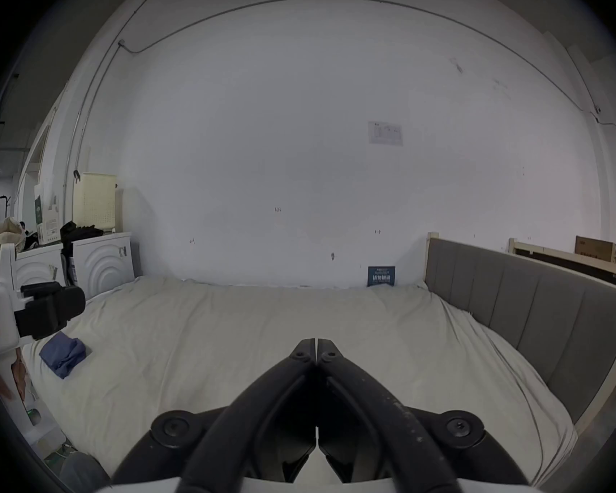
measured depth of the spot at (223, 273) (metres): 1.320
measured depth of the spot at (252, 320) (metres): 0.759
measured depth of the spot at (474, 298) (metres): 0.596
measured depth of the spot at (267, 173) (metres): 1.218
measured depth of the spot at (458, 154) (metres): 1.062
